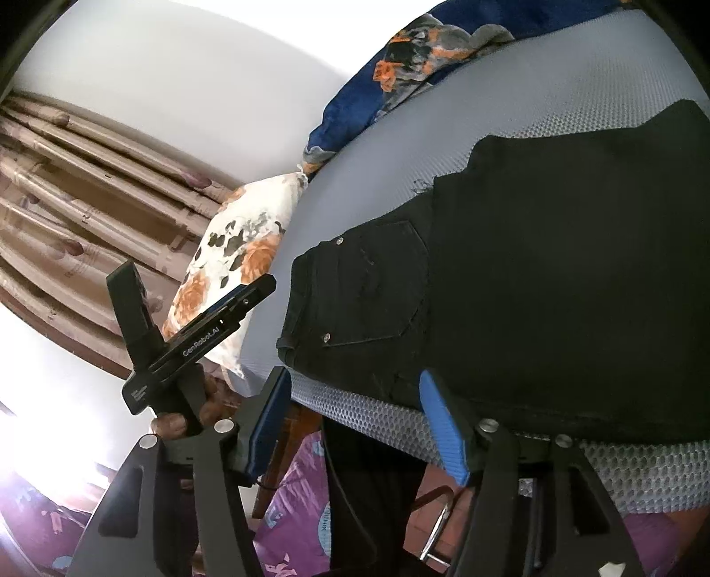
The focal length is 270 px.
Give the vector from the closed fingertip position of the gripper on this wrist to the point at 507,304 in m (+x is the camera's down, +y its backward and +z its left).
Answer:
(-0.035, -0.009, -0.087)

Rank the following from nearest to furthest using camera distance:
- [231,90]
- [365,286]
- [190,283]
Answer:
[365,286]
[231,90]
[190,283]

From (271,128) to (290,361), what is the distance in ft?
2.459

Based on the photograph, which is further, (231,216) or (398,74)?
(231,216)

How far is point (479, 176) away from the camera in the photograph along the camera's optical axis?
0.178 metres

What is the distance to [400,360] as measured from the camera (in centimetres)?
19.9

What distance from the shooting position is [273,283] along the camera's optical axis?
241mm

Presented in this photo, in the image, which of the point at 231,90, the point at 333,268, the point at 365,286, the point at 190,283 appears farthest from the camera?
the point at 190,283

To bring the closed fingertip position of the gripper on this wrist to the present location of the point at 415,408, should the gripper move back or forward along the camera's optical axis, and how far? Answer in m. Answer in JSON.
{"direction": "forward", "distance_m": 0.051}

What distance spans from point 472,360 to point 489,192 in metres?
0.117

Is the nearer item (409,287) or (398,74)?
(409,287)

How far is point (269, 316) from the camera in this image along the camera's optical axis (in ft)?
1.844

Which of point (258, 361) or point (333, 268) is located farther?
point (258, 361)

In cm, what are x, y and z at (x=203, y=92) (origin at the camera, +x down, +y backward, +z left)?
(-64.3, -55.2, 45.8)

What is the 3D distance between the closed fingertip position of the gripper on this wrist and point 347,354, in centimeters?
11.9

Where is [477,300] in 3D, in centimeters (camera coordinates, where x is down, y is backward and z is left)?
(-0.1, -15.5, -7.6)

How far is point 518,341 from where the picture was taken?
0.417 feet

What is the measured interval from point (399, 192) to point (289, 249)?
34.9cm

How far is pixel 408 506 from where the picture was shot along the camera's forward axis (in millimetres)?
232

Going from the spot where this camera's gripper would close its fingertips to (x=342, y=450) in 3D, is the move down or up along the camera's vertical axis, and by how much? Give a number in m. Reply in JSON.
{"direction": "down", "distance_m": 0.123}

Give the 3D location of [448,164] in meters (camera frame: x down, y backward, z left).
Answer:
(-0.158, -0.272, -0.110)

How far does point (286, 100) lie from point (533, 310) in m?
0.778

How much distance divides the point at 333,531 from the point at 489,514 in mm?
231

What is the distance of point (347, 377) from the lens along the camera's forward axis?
0.238m

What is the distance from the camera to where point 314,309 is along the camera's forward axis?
1.025 ft

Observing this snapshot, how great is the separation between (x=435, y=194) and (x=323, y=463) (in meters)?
0.289

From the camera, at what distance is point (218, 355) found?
660 mm
